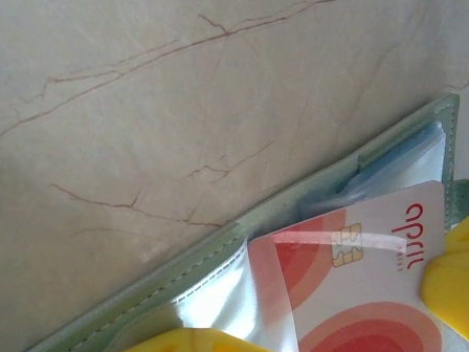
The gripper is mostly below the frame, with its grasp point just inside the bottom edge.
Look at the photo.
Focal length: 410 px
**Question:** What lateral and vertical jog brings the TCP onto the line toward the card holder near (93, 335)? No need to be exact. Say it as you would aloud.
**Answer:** left twenty millimetres / up thirteen millimetres

